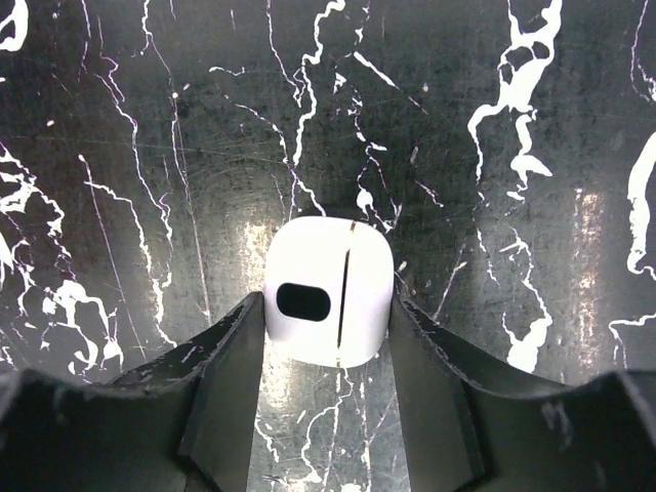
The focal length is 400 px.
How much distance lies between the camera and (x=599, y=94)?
5.06 inches

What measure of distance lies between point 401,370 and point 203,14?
13.7 cm

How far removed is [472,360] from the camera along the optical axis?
0.084 m

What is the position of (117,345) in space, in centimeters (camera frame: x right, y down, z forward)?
(-9.6, 4.3, 17.8)

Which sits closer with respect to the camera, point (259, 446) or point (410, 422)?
point (410, 422)

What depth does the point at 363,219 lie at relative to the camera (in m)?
0.149

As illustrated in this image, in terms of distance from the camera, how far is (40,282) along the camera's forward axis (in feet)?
0.575

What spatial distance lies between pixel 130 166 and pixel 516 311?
0.518 ft

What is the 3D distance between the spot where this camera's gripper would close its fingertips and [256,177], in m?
0.054

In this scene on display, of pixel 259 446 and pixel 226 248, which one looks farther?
pixel 259 446

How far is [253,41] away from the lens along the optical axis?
0.139 metres

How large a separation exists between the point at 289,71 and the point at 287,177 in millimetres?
37

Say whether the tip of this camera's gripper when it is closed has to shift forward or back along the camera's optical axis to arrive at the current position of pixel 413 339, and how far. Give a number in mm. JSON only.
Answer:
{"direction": "back", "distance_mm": 50}

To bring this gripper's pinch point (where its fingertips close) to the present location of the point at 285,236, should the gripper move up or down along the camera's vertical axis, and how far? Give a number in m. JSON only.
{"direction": "up", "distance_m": 0.024}

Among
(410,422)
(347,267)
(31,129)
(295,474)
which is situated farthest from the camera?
(295,474)

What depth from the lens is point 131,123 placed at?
0.152 meters

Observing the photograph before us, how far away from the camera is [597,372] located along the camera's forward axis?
0.150 m

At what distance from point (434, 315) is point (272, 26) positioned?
0.392 ft

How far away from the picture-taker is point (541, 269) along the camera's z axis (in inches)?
5.68

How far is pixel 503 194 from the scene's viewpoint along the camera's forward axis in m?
0.140

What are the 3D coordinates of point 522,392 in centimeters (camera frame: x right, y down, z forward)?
(2.9, 2.2, 6.1)

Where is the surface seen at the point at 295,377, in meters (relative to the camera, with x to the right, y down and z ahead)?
(-0.015, 0.054, 0.169)

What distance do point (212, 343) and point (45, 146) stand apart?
0.125 meters

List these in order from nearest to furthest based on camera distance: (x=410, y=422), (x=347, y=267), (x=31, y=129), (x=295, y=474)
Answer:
(x=410, y=422)
(x=347, y=267)
(x=31, y=129)
(x=295, y=474)

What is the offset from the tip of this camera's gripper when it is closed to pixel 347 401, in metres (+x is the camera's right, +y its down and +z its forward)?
(0.008, 0.044, 0.019)

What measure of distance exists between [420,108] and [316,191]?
4.7cm
